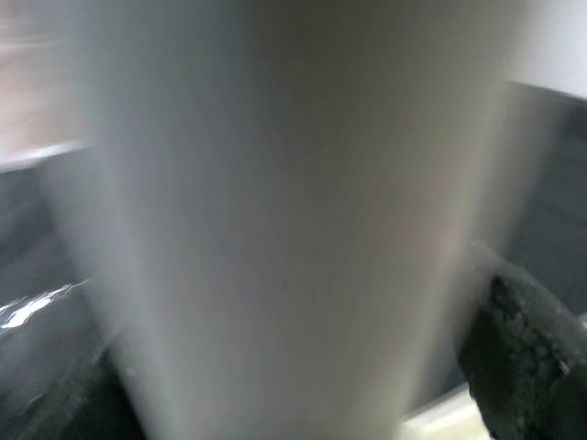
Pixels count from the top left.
* **deeper object, the spot at <509, 349> vs the spot at <161, 98>:** The spot at <509, 349>
* **distance camera to the spot at <480, 347>:** 7 centimeters
* **camera depth of the spot at <516, 413>:** 6 centimeters
* **depth reading for the spot at <348, 314>:** 6 centimeters
* **the spot at <437, 18> camera depth:** 4 centimeters
* **range to the spot at <462, 363>:** 7 centimeters
* **the spot at <437, 18> ↔ the spot at <516, 413> distance:** 6 centimeters
